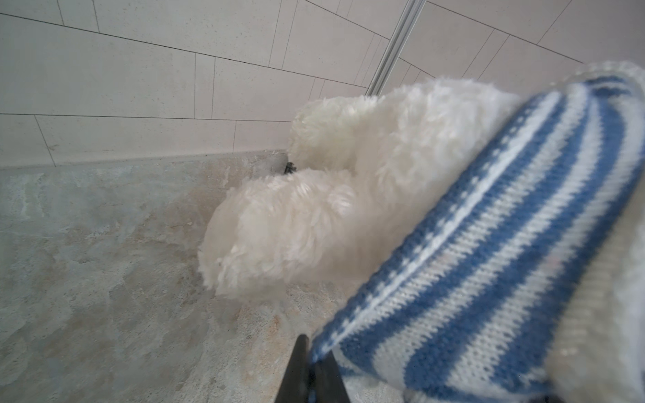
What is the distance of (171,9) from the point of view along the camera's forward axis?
1.235 feet

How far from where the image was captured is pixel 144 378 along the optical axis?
0.764ft

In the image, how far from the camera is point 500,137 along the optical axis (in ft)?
0.227

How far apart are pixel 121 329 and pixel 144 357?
45 millimetres

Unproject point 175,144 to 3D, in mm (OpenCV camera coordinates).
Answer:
(-333, -119, 508)

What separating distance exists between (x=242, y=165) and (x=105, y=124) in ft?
0.838

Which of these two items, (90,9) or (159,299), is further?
(90,9)

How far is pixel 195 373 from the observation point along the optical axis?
253 mm

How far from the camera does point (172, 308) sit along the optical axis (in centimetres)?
29.1

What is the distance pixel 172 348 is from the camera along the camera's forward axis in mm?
261

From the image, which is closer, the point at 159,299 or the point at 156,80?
the point at 159,299

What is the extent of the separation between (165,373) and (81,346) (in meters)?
0.095

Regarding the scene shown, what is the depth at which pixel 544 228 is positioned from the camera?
0.219 ft

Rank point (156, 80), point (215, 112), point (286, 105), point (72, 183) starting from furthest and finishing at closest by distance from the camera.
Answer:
point (286, 105) → point (215, 112) → point (156, 80) → point (72, 183)

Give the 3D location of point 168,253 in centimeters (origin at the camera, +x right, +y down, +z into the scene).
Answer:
(-23.9, 7.5, 34.0)

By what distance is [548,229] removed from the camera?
67 millimetres

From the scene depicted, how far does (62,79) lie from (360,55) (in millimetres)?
654

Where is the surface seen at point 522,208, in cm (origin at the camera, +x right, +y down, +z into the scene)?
(5.5, 0.2, 6.7)

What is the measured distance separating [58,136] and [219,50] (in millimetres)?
310

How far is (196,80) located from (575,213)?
0.559 metres

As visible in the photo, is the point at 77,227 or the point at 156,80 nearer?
the point at 77,227

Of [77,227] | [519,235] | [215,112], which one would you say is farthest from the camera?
[215,112]

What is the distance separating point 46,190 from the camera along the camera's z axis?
336 millimetres
